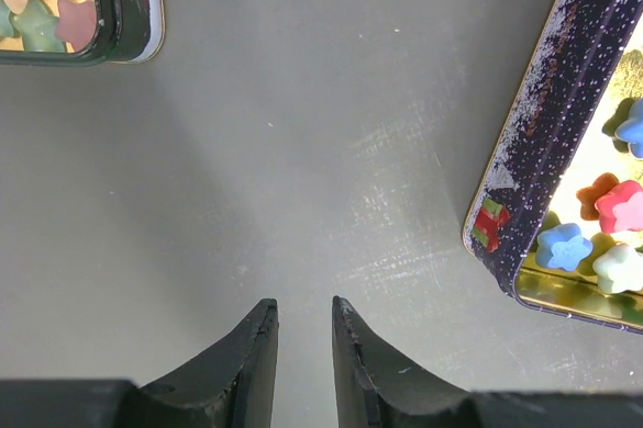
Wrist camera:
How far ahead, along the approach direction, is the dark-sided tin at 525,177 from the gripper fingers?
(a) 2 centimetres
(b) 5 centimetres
b

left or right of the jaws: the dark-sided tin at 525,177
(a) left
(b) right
b

